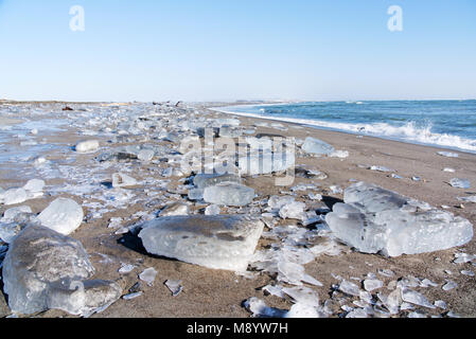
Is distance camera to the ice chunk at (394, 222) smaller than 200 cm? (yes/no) Yes
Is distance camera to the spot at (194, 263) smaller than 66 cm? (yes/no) No
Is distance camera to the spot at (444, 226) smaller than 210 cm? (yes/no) Yes
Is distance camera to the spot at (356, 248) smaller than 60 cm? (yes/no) No
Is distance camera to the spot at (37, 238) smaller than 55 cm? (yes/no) No
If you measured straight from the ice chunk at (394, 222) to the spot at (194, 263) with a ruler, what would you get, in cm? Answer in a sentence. The actual distance between the ice chunk at (394, 222) and the spot at (194, 263) is close to 89.9 cm.
